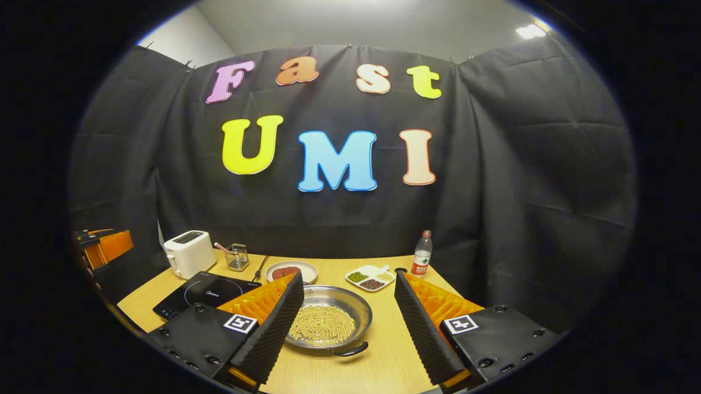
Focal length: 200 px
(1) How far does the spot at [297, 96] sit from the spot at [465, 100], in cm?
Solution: approximately 88.1 centimetres
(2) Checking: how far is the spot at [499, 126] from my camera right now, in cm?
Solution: approximately 65.5 centimetres
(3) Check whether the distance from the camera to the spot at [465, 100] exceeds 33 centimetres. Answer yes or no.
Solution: yes
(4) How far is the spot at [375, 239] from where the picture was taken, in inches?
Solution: approximately 34.8 inches
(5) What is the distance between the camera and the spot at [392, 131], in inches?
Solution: approximately 32.4 inches
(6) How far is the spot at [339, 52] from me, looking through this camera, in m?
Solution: approximately 0.743 metres
